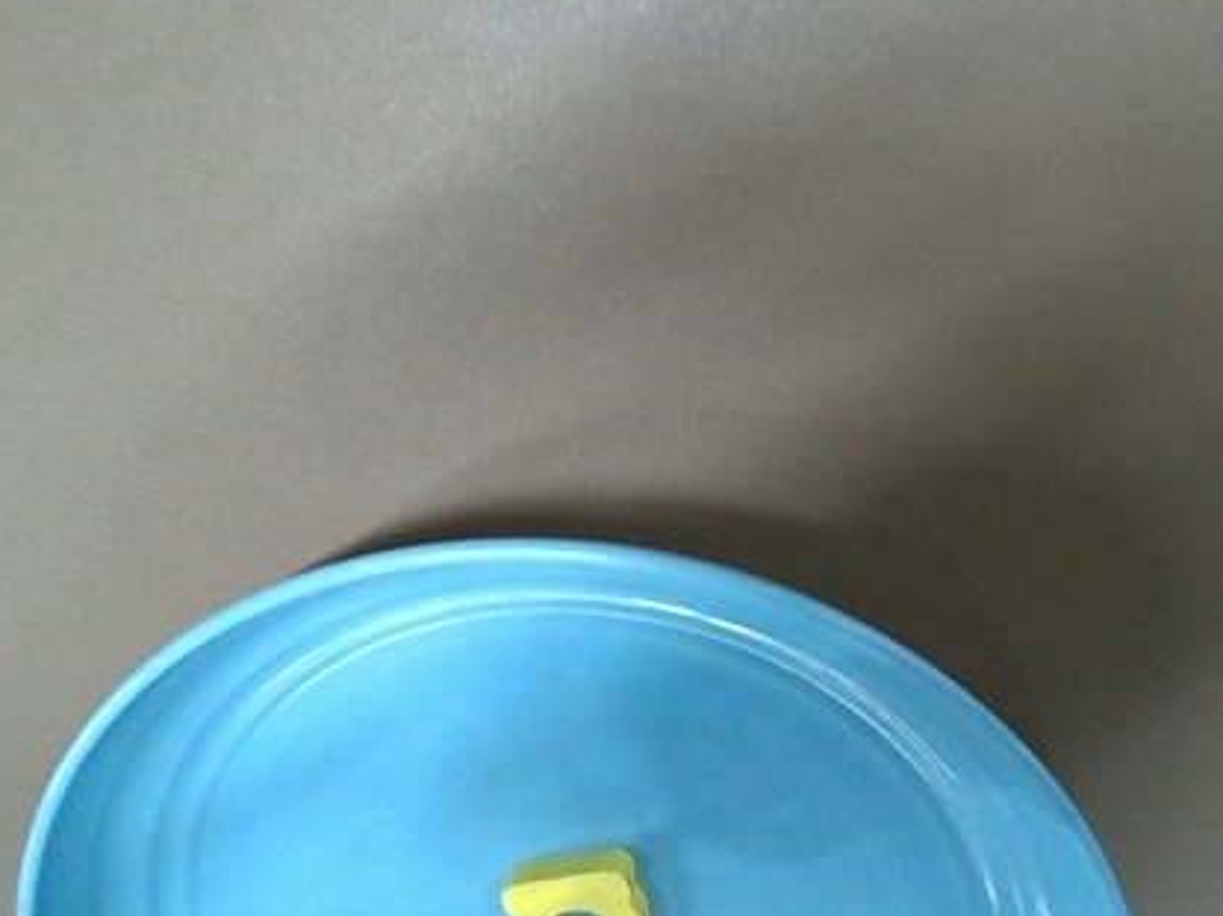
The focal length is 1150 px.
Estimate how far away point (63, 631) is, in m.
0.204
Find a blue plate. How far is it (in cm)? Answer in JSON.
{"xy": [281, 832], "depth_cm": 21.0}
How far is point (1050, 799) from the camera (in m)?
0.175
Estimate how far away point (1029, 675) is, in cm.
19.2
